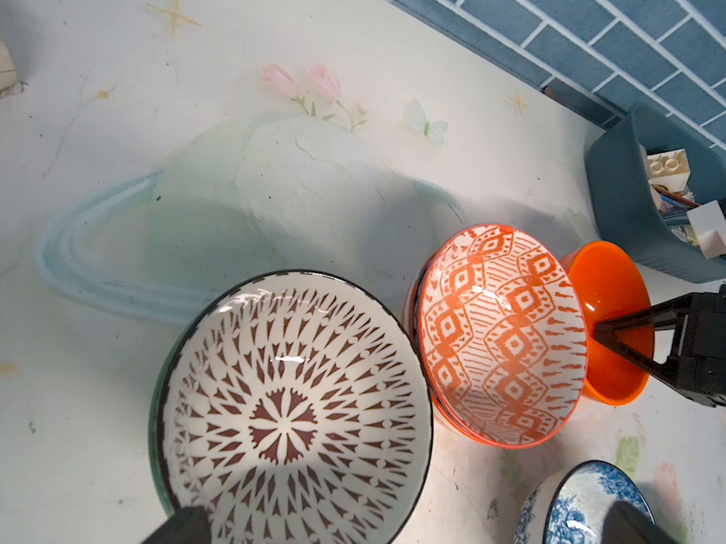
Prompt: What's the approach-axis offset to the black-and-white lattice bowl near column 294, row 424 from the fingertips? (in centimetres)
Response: Estimated 8.9 centimetres.

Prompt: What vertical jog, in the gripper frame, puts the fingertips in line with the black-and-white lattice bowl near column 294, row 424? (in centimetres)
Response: Move 6.5 centimetres down.

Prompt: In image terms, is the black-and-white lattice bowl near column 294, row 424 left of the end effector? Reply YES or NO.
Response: YES.

